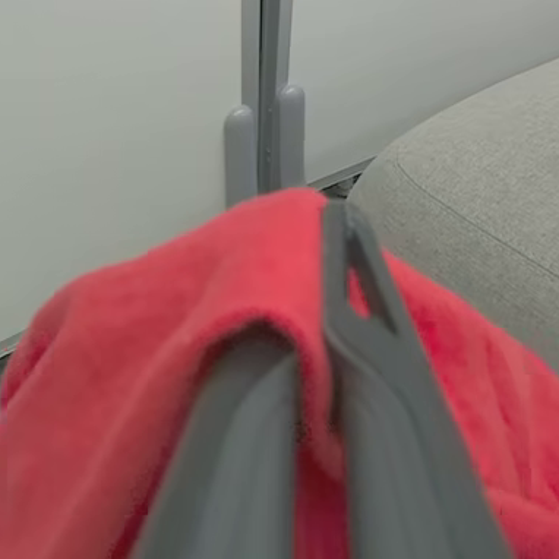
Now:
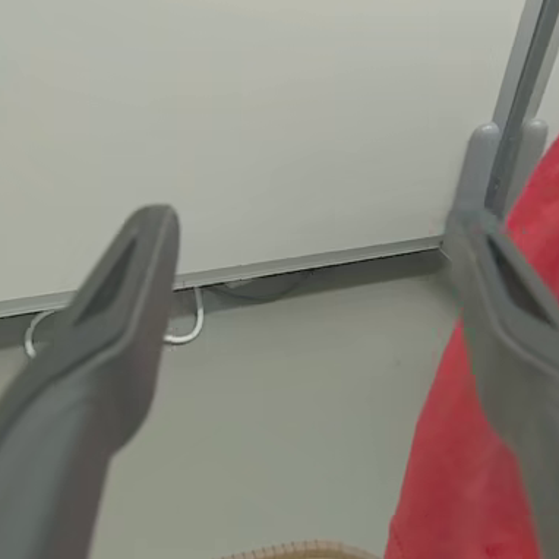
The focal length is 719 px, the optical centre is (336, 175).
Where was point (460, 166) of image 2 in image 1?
[222, 156]
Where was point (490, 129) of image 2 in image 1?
[243, 112]
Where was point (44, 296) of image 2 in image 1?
out of view
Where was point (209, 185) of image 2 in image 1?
out of view
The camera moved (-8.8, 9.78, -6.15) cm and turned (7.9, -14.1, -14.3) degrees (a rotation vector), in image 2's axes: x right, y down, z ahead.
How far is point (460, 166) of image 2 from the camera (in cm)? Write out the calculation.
Same point in image 1: (222, 156)
Lens distortion: small
With the camera's turn undone = (222, 156) rotated by (-7.9, 14.1, 14.3) degrees = (394, 249)
Parallax in y = 249 - 166 = 83 px
Pixels from centre = 249 - 175 = 74 px
Depth = (focal length · move down - pixels from centre · move ahead) / parallax = (719 · 9.78 - 74 · (-6.15)) / 83 = (7031.82 - (-455.1)) / 83 = 7486.92 / 83 = 90.2 cm
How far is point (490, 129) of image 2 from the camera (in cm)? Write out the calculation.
Same point in image 1: (243, 112)
Lens distortion: small
With the camera's turn undone = (243, 112) rotated by (-7.9, 14.1, 14.3) degrees = (425, 212)
Parallax in y = 212 - 129 = 83 px
Pixels from centre = 212 - 175 = 37 px
Depth = (focal length · move down - pixels from centre · move ahead) / parallax = (719 · 9.78 - 37 · (-6.15)) / 83 = (7031.82 - (-227.55)) / 83 = 7259.37 / 83 = 87.5 cm
